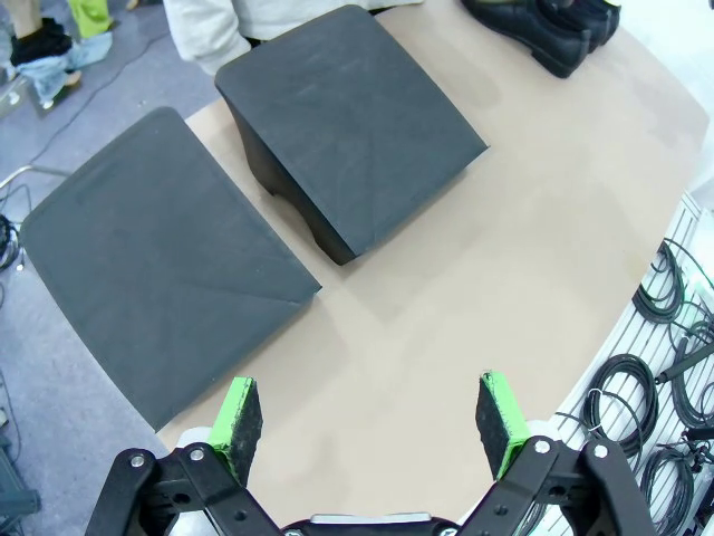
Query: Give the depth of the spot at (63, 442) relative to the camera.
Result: 111cm.
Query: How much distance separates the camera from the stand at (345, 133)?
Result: 41cm.
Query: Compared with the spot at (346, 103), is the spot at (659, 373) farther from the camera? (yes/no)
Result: Yes.
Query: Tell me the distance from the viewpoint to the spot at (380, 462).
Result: 39cm.
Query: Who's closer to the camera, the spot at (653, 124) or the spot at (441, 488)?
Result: The spot at (441, 488).
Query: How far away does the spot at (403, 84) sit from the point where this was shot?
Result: 43cm.
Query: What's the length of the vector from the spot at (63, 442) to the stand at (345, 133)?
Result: 150cm.
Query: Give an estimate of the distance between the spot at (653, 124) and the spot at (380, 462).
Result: 76cm.
